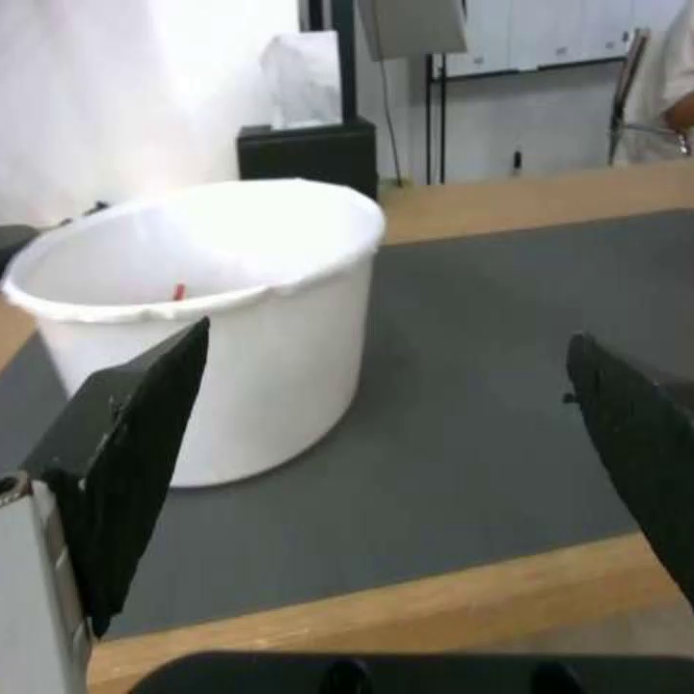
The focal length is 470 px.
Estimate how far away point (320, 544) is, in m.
0.23
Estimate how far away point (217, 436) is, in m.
0.24
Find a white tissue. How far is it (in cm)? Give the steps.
Pixel: (301, 61)
Opposite edges: (268, 82), (339, 77)
Span in the image = √((339 - 268)² + (82 - 77)²) = 71 px
True span ≈ 10.4 cm
Distance = focal length × true span / span in the image = 470 × 10.4 / 71 = 68.8 cm
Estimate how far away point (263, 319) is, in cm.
22.3
